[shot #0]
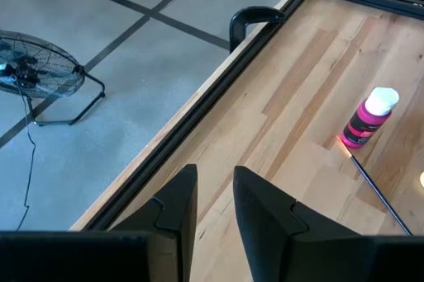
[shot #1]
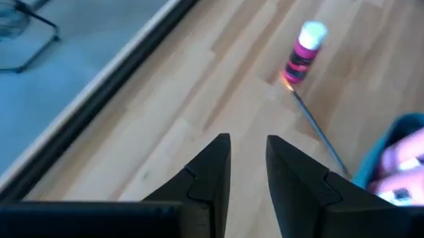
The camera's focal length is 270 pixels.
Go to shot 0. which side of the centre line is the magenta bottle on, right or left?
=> right
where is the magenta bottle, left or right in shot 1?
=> right
